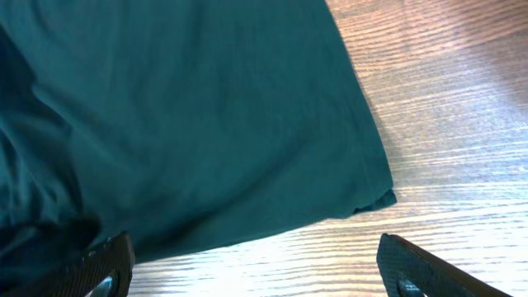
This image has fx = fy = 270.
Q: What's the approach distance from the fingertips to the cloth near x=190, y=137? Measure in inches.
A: About 6.9in.
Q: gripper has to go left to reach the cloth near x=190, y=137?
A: Yep.
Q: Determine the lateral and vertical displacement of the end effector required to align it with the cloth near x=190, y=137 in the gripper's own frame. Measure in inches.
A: Left 2.8in, down 1.2in.
